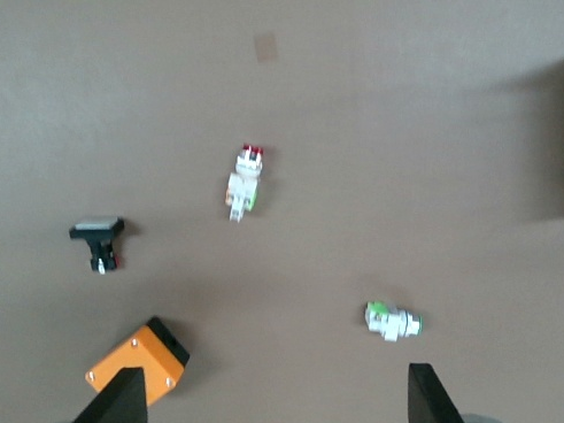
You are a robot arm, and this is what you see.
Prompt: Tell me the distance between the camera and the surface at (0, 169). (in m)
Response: 0.537 m

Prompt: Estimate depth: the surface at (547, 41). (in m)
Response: 0.473 m

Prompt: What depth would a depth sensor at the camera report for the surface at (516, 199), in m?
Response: 0.508 m

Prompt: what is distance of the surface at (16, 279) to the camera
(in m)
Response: 0.562 m

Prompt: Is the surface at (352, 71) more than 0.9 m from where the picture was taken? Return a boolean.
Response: false

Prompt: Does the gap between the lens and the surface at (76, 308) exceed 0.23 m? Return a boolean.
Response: true

